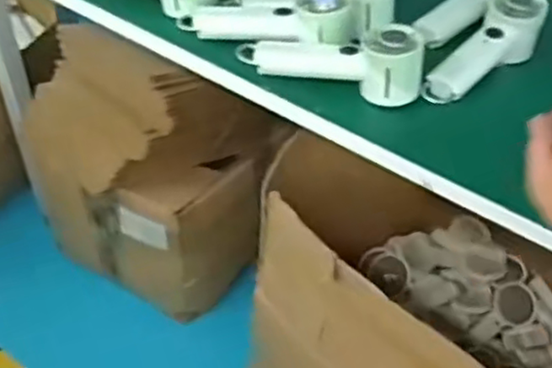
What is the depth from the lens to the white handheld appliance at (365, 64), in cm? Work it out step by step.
Edges: (236, 56), (424, 56)
True size across the view ≈ 19.9 cm
Apparent size = 424 - 236 = 188 px
Focal length ≈ 670 px
Distance = focal length × true size / apparent size = 670 × 19.9 / 188 = 70.9 cm
